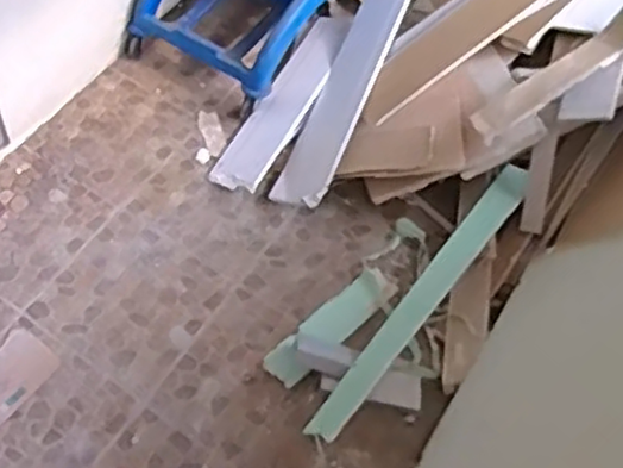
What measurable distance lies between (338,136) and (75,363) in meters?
0.795

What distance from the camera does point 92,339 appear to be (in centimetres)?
159.3

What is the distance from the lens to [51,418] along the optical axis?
4.907 ft

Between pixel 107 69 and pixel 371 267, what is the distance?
2.910 feet

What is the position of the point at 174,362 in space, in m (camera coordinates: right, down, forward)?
(-0.291, 0.265, 1.596)

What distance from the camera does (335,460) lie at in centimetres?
154.9

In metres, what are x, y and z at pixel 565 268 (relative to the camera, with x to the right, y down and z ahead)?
(0.478, 0.060, 1.587)

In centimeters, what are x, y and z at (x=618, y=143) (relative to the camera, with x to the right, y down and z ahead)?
(67.6, -21.1, 184.4)

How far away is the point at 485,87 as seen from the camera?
1.833 m

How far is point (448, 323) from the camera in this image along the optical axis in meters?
1.686

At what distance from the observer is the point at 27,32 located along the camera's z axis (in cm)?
164.5

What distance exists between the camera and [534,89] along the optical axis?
1.741 metres

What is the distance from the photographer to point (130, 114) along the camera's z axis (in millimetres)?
1946

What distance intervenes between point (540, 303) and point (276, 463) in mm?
598

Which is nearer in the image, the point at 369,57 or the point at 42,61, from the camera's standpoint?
the point at 42,61

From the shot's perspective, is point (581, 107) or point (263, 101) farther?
point (263, 101)

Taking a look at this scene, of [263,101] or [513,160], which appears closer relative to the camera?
[513,160]

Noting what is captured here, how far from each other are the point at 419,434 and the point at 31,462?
76.2 centimetres

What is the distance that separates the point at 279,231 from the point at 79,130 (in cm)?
58.6

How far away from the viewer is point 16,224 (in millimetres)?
1718

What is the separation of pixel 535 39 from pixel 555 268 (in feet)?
1.800
